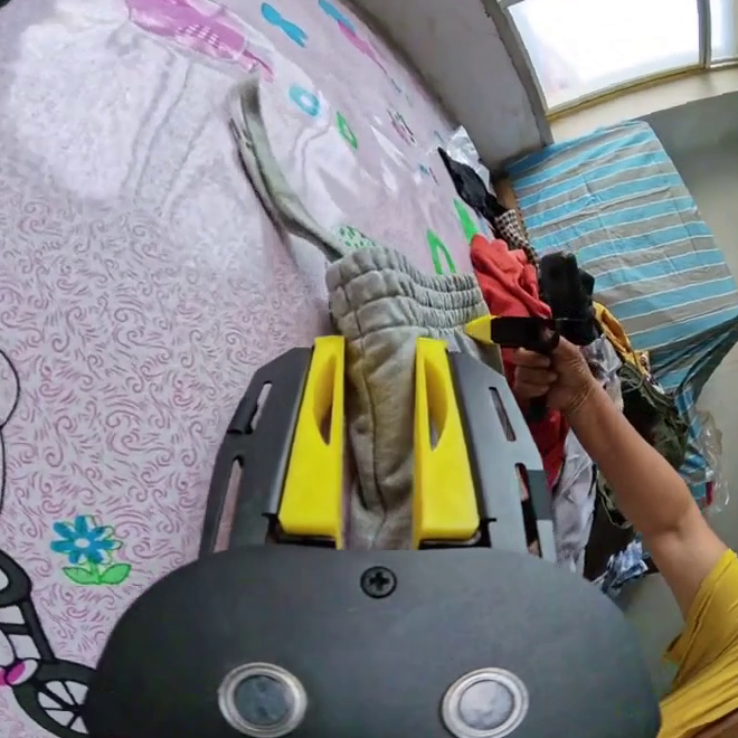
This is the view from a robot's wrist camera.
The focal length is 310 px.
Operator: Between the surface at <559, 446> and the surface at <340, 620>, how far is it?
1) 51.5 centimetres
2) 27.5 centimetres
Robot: 1) 51.5 centimetres
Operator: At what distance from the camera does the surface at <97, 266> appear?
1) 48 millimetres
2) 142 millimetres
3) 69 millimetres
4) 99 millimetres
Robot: 4) 99 millimetres
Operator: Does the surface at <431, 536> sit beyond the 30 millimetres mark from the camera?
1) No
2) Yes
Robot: 2) Yes
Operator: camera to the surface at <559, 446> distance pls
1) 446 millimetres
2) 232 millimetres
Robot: 1) 446 millimetres
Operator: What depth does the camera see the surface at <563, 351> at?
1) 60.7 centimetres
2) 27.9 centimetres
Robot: 2) 27.9 centimetres
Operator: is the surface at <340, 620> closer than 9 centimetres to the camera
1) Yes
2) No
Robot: 1) Yes
